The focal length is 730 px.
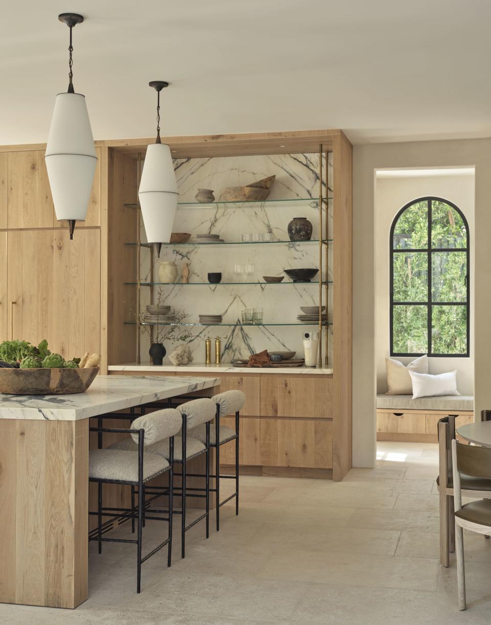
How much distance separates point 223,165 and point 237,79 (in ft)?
6.36

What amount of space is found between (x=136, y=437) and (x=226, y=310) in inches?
122

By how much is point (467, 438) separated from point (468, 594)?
66 cm

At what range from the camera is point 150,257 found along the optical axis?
6.27m

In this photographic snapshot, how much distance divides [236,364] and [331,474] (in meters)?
1.10

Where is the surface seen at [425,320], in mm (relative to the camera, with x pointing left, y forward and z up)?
(-1922, 7762, -90)

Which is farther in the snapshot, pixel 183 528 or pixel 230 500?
pixel 230 500

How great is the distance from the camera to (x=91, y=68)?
13.2 ft

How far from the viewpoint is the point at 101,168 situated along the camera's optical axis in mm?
5770

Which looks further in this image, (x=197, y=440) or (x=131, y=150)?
(x=131, y=150)

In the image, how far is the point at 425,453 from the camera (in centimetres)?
646

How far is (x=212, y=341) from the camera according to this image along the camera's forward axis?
620cm

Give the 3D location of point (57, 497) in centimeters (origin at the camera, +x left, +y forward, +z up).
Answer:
(75, 290, -74)

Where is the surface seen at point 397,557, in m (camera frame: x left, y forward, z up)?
(-0.75, 3.58, -1.21)

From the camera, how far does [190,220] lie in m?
6.21

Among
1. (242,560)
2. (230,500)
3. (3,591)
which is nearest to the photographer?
(3,591)

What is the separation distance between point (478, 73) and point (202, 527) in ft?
9.91

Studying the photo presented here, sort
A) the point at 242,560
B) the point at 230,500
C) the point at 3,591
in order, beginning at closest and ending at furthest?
the point at 3,591
the point at 242,560
the point at 230,500

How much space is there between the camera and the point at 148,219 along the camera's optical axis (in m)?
4.16

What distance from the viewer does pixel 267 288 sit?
238 inches

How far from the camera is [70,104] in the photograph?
3309mm

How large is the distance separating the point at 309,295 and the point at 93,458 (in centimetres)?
308

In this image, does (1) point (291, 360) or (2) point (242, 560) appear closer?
(2) point (242, 560)
